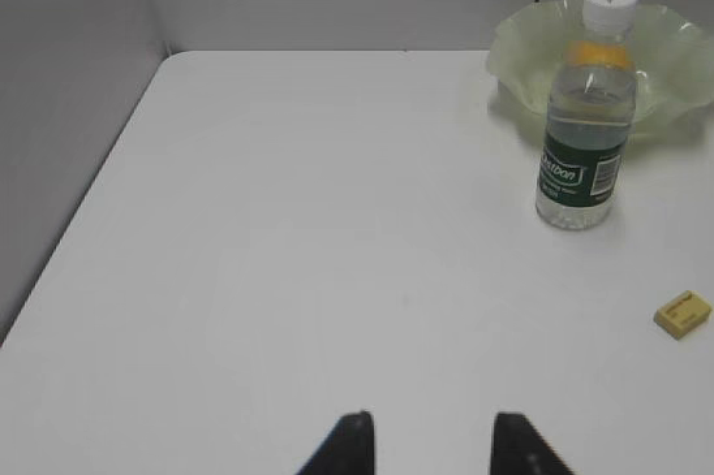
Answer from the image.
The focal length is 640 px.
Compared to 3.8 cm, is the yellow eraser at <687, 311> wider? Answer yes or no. no
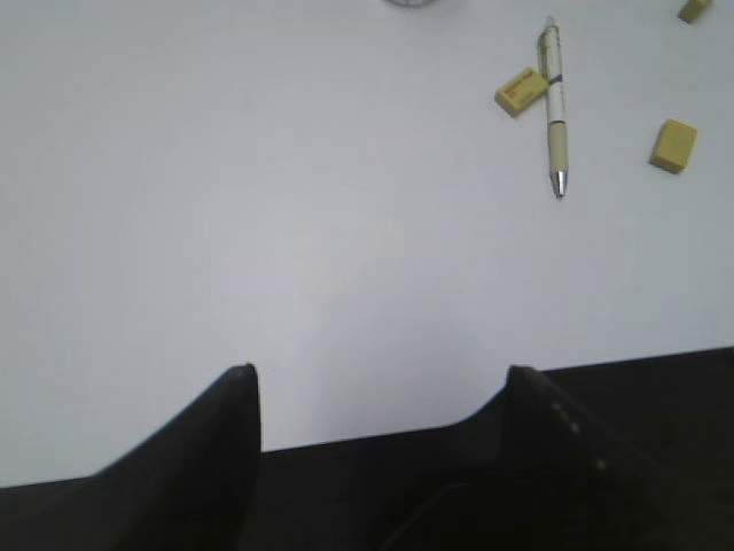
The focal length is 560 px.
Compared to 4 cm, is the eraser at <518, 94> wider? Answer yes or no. no
